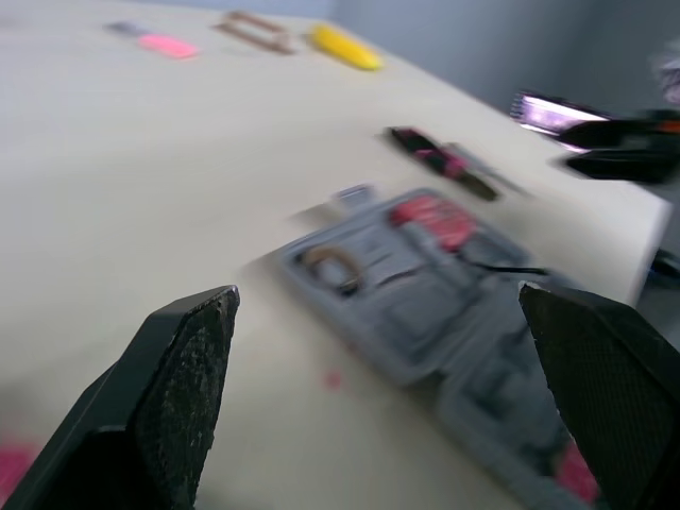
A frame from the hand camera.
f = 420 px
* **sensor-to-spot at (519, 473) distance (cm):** 18.6
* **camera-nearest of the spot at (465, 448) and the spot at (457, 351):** spot at (465, 448)
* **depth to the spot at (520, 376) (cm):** 24.1
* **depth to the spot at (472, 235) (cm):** 35.5
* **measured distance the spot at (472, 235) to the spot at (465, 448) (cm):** 19.6
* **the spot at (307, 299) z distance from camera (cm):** 25.2
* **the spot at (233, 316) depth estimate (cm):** 10.4
